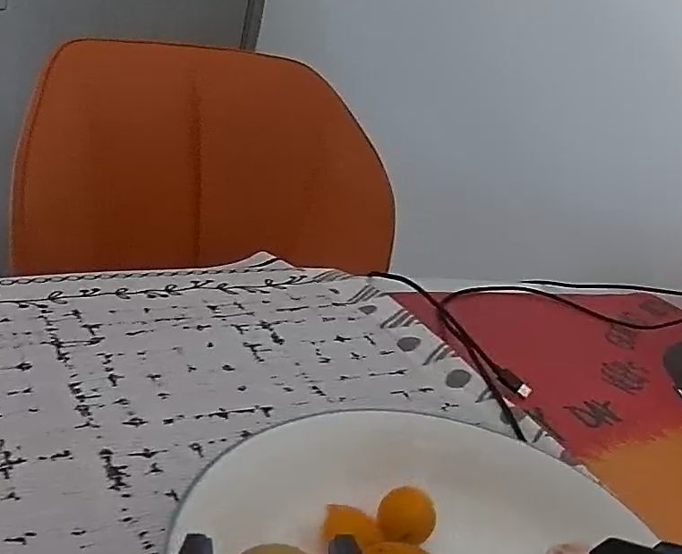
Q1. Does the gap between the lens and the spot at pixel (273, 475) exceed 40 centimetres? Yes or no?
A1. no

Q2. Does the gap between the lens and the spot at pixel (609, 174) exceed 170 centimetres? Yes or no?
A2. no

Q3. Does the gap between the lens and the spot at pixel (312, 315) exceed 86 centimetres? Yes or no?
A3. no

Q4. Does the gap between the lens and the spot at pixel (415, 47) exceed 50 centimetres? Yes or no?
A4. yes

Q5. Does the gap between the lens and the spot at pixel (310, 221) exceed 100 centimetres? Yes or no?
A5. no

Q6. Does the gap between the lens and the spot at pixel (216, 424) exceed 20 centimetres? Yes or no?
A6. yes

